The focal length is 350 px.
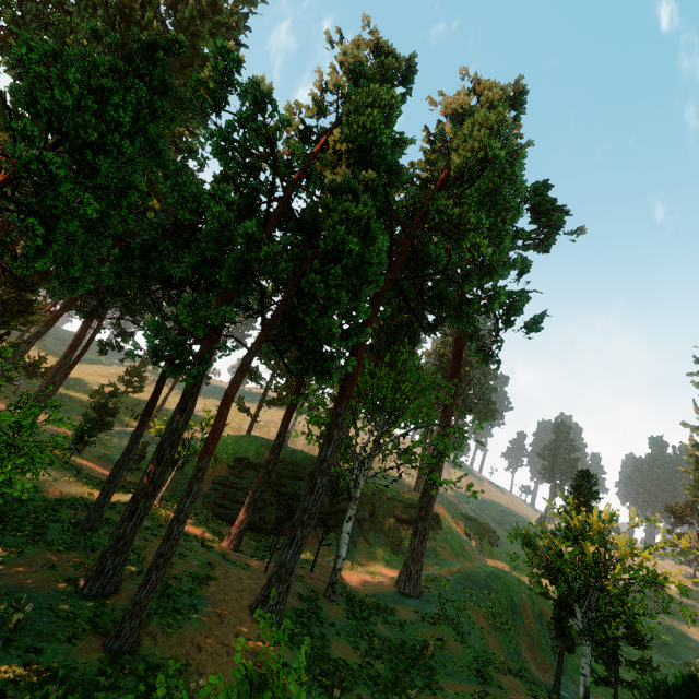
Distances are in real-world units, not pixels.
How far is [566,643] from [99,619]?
3238 centimetres

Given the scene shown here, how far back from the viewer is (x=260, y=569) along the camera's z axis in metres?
22.4

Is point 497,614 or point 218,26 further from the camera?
point 218,26

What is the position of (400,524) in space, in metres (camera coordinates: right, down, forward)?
(6.12, 21.11, 42.09)

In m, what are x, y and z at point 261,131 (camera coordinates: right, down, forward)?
(-4.99, -12.37, 19.84)

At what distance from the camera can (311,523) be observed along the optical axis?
1728cm

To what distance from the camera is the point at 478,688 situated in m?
17.4

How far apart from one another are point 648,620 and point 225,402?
59603 mm

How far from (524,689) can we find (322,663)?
1236 centimetres

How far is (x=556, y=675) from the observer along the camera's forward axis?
2577 cm

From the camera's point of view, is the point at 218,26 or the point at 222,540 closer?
the point at 222,540

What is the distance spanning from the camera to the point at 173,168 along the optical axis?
666 inches

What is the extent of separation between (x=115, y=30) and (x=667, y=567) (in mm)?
124896

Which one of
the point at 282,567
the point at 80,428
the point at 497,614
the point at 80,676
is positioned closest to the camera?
the point at 80,676

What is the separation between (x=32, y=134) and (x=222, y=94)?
9.61m

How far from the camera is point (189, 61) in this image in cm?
4425

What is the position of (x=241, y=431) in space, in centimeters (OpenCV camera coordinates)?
(-1852, 1419, 6016)

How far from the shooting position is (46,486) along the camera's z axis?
2206cm

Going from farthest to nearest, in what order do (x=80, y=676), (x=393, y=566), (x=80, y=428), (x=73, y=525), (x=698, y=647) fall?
(x=698, y=647) → (x=393, y=566) → (x=80, y=428) → (x=73, y=525) → (x=80, y=676)

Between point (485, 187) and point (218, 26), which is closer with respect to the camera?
point (485, 187)

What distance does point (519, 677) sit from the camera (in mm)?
23438

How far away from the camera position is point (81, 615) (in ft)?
38.3

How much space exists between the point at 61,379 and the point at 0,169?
23622 millimetres
